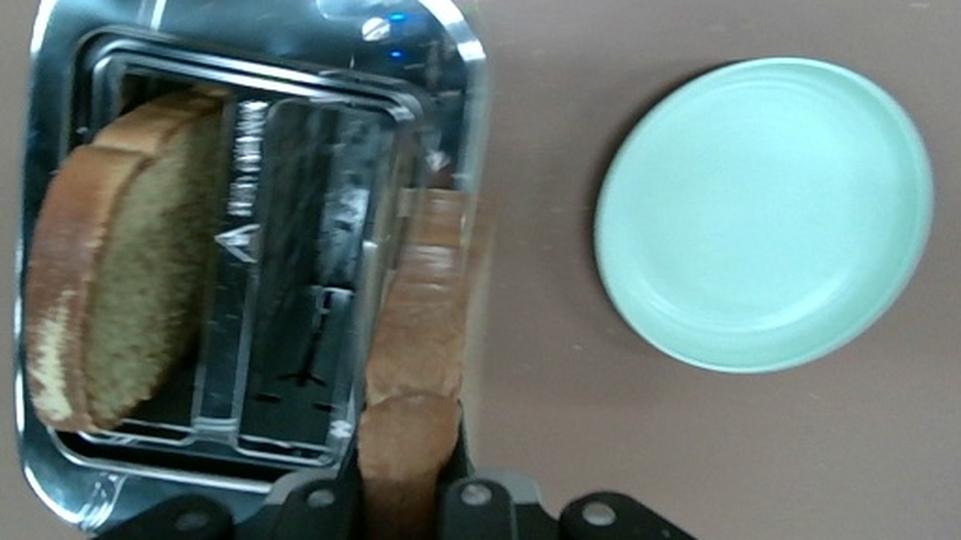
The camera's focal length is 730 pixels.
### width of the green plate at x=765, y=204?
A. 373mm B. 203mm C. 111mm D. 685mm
B

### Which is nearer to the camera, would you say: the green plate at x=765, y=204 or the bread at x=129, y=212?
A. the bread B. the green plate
A

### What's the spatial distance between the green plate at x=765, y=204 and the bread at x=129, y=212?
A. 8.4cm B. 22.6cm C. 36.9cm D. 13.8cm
C

